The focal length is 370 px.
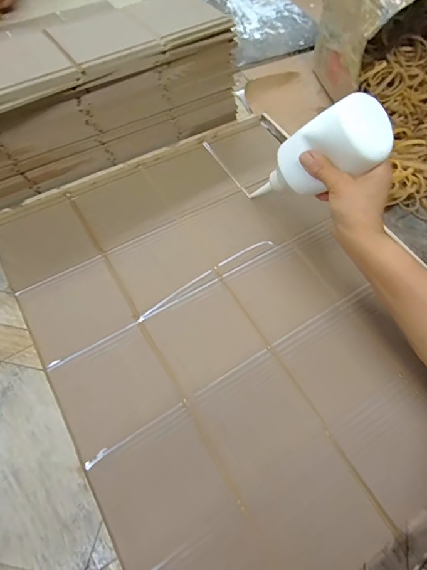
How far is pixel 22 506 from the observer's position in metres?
0.364

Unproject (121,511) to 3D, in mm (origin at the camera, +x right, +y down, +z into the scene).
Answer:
(-81, 204, 351)

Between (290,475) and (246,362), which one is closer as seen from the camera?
(290,475)

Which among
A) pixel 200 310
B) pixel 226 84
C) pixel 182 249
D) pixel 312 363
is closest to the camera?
pixel 312 363

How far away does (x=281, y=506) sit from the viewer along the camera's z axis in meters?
0.354

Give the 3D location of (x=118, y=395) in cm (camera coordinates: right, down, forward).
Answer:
(-9.6, 11.4, 39.8)

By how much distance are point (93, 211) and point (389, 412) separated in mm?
445

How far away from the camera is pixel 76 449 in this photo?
1.255 feet

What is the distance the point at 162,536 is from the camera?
1.119 feet

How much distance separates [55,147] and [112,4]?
517 millimetres

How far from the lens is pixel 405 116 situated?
0.574 meters

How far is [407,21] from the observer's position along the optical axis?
55.0 centimetres

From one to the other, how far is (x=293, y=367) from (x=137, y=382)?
16.9cm

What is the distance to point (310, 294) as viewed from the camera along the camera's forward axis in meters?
0.466

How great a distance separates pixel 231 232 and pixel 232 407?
234 mm

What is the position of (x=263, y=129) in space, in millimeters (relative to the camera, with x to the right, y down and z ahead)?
(86, -260, 600)

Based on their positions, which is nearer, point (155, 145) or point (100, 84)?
point (100, 84)

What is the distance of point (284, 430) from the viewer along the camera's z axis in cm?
38.5

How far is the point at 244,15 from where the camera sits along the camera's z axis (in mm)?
790

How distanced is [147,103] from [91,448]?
1.406ft

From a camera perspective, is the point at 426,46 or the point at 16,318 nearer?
the point at 16,318

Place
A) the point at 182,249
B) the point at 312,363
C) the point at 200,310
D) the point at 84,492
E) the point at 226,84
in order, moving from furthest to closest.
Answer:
1. the point at 226,84
2. the point at 182,249
3. the point at 200,310
4. the point at 312,363
5. the point at 84,492

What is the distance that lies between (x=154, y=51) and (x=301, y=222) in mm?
284
